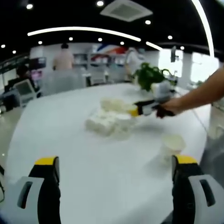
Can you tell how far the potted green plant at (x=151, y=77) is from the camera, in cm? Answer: about 71.1 cm
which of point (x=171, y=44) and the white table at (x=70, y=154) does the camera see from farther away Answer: point (x=171, y=44)
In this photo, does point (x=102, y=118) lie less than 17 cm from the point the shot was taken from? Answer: no
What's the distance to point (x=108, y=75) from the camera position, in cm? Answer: about 300.7 cm
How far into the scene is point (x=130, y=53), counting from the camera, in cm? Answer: about 143.4 cm
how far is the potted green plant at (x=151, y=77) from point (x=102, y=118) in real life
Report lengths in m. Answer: about 0.568 m
